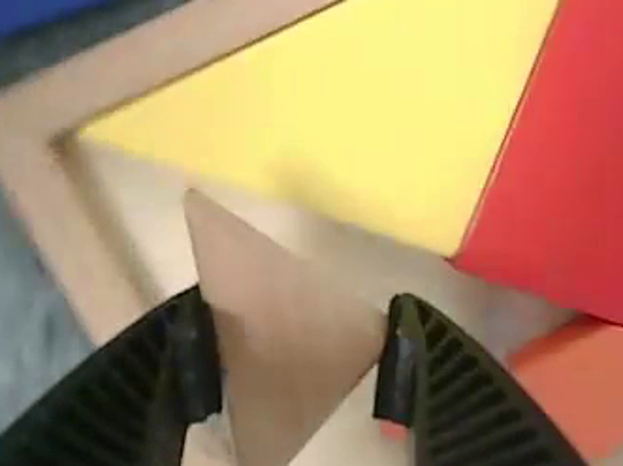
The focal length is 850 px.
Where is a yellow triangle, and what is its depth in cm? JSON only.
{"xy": [366, 113], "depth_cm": 14.7}
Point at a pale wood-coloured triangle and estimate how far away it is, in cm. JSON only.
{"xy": [298, 337], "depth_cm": 12.2}
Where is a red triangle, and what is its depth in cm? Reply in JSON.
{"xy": [595, 217], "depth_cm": 15.8}
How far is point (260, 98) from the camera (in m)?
0.145
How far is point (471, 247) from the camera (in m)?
0.155
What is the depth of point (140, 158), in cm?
14.7
